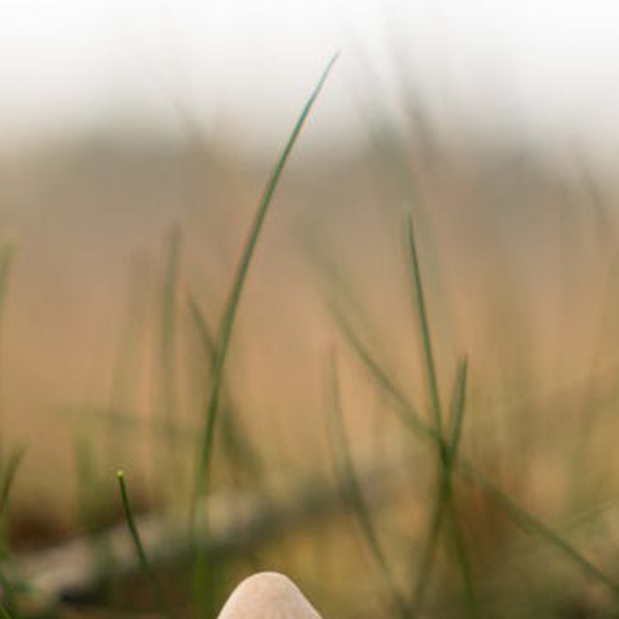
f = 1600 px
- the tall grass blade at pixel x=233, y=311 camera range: 206 millimetres
